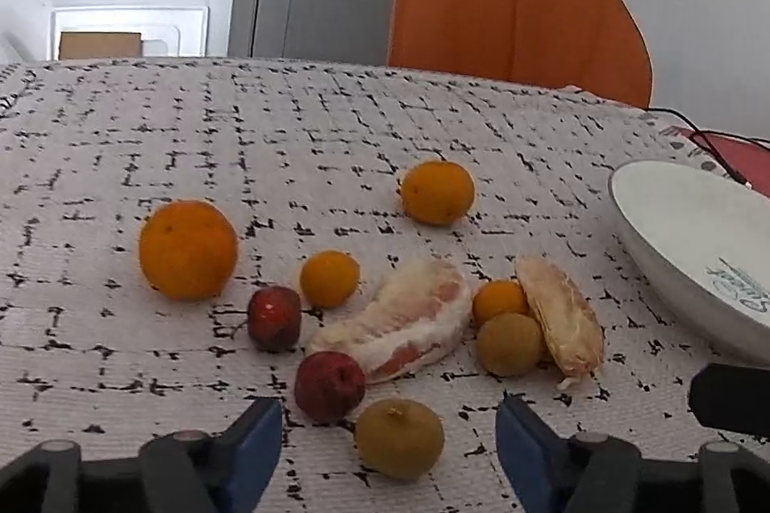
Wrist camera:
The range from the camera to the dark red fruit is 21.4 centimeters.
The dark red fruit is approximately 2.1 centimeters in width.
